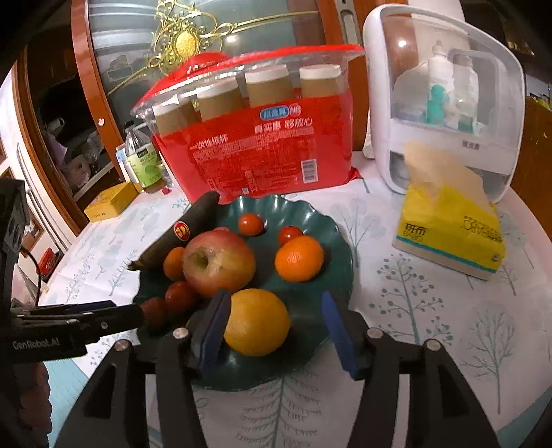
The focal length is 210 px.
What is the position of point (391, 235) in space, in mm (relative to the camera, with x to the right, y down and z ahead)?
(136, -2, 224)

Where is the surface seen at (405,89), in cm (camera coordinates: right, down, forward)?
(20.9, -24.0, 23.1)

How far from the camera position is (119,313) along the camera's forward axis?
4.26 inches

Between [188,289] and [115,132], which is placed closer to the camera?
[188,289]

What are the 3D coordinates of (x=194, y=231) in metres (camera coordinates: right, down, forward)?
(-0.103, -0.008, 0.252)

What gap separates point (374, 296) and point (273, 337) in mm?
103

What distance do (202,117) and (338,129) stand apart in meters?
0.178

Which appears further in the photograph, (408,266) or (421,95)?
(421,95)

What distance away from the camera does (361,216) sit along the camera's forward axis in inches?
10.16

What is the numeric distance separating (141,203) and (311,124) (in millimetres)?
430

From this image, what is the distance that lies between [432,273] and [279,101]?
0.846 feet

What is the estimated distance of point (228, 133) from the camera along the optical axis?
0.237 m

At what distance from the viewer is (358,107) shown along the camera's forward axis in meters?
0.324

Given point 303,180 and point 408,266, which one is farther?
point 303,180

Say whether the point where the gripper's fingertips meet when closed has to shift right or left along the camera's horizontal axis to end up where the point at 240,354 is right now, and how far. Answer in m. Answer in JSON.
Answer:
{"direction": "left", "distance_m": 0.031}

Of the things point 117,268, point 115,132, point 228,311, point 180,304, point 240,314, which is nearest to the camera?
point 228,311

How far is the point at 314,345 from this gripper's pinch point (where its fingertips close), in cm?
5.0

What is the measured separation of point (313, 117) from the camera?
225 millimetres

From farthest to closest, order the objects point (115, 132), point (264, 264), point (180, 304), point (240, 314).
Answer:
point (115, 132)
point (264, 264)
point (180, 304)
point (240, 314)

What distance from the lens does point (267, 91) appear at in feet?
0.680

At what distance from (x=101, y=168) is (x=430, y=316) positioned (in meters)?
1.756

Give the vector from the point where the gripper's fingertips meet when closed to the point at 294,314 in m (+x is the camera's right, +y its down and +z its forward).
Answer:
(0.014, 0.030, 0.044)

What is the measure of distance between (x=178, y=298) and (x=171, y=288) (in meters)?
0.013

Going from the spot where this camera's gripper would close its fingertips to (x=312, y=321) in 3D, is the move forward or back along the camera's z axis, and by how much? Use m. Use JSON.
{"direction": "forward", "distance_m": 0.031}

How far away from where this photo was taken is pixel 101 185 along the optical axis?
104.0 centimetres

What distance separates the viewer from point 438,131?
172 millimetres

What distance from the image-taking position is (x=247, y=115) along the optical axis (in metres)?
0.222
